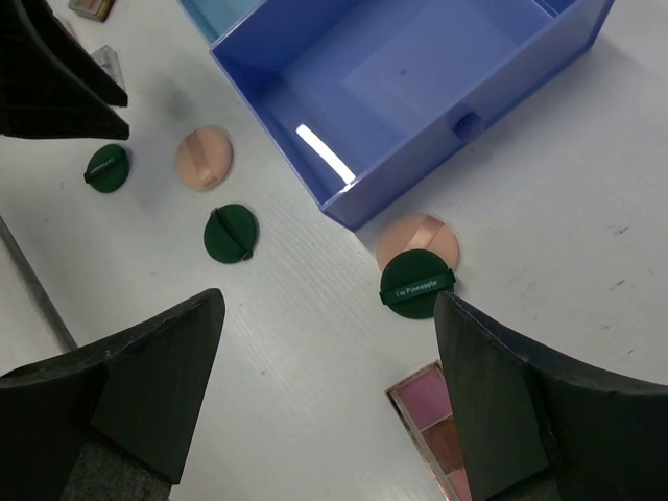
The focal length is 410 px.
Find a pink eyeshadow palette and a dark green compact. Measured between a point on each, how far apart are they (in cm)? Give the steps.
Pink eyeshadow palette: at (421, 399), depth ≈ 28.9 cm
Dark green compact: at (415, 276), depth ≈ 28.9 cm
Difference across the image ≈ 8.7 cm
Depth difference = 28.9 - 28.9 = 0.0 cm
Distance = √(difference across the image² + depth difference²) = √(8.7² + 0.0²) = 8.7 cm
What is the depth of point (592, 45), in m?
0.292
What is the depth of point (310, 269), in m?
0.337
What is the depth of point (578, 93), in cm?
29.5
